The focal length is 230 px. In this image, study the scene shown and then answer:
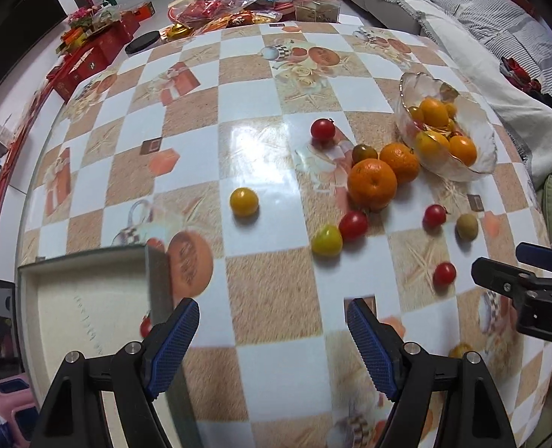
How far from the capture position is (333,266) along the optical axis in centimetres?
16.5

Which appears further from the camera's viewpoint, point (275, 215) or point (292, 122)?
point (292, 122)

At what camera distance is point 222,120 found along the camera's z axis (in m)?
0.211

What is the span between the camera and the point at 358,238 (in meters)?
0.171

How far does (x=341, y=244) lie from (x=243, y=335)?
95mm

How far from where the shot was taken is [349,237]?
0.159 meters

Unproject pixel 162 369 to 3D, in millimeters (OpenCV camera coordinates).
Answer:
(-42, 52, 65)

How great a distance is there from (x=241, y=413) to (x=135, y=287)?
0.131 m

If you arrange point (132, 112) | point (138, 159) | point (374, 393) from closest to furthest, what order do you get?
point (374, 393) < point (138, 159) < point (132, 112)

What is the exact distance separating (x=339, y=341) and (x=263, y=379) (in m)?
0.061

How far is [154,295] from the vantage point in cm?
13.4

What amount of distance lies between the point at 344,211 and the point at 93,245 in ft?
0.766

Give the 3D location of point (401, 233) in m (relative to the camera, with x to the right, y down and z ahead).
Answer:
(0.103, 0.007, 0.171)

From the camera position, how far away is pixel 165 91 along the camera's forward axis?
9.29 inches

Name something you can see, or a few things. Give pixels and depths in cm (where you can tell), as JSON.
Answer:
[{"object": "greenish-brown fruit", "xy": [466, 226], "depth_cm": 15.3}, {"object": "glass bowl", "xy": [484, 159]}, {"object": "shallow white box", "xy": [82, 305], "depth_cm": 15.1}]

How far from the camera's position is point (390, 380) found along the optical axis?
0.058 metres

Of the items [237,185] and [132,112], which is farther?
[132,112]

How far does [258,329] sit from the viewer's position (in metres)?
0.152
